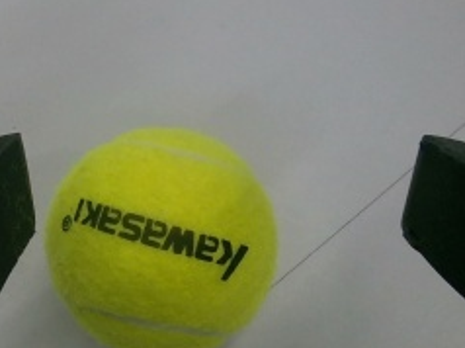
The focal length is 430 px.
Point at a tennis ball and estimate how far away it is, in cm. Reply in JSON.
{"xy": [161, 241], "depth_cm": 9.6}
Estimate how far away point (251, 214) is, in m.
0.106
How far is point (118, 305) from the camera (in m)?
0.098
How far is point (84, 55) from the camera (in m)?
0.175
